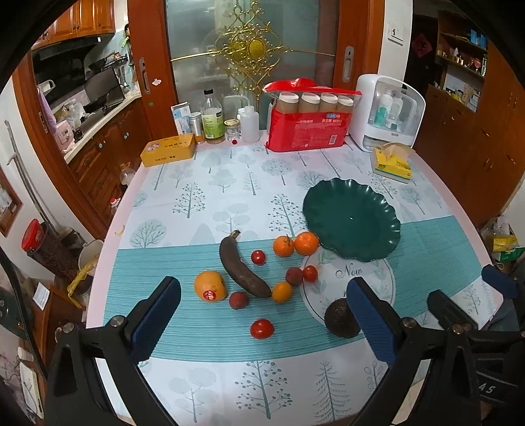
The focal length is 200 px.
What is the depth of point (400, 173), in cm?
51.9
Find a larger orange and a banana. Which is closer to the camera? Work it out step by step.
Larger orange: at (210, 285), depth ≈ 29.9 cm
Banana: at (242, 270), depth ≈ 33.3 cm
Comparison: 29.9 < 33.3
Closer to the camera: larger orange
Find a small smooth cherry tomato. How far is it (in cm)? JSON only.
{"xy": [258, 257], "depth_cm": 36.0}
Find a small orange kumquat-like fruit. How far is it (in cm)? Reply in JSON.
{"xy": [282, 291], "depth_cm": 31.3}
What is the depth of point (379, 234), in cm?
40.2
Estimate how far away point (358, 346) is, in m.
0.266
